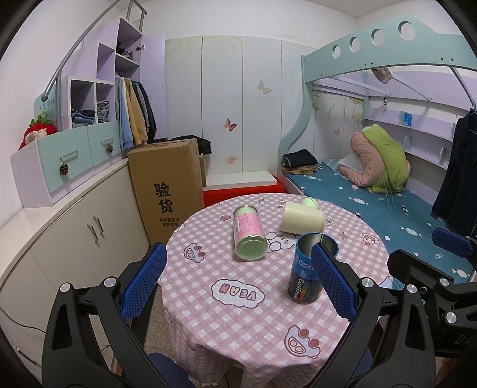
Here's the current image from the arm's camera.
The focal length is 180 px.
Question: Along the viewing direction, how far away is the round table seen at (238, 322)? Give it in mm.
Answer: I'd say 234 mm.

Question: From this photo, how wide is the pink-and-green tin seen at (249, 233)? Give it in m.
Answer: 0.063 m, roughly.

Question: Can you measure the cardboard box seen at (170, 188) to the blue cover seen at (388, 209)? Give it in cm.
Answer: Estimated: 152.1 cm.

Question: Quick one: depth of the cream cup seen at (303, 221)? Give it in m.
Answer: Approximately 0.404 m.

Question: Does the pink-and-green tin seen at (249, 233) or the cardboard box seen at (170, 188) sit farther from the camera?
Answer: It's the cardboard box.

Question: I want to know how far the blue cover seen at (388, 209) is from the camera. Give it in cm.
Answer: Roughly 99.0 cm.

